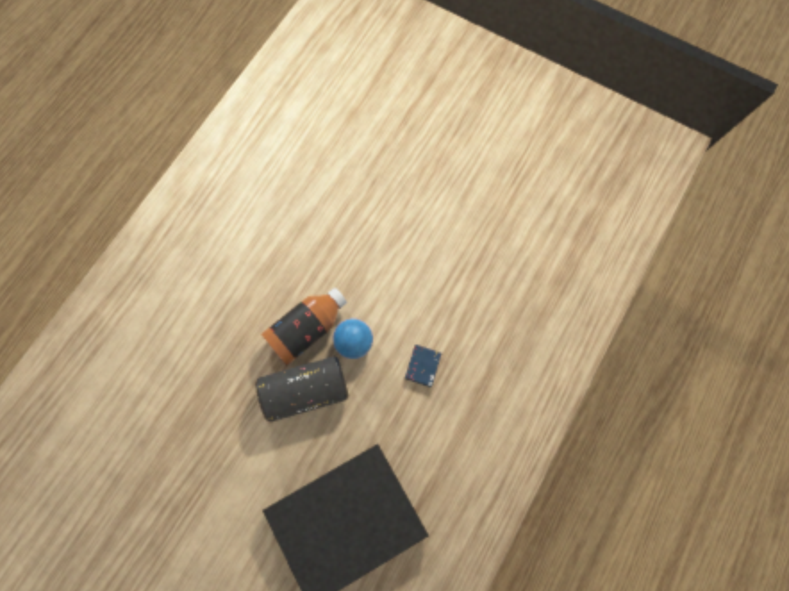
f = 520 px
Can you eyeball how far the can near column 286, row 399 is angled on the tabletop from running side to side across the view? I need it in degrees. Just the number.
17
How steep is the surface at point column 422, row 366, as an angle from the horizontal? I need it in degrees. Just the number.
1
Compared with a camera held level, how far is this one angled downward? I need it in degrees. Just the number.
72
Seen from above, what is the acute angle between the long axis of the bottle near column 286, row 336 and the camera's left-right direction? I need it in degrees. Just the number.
42
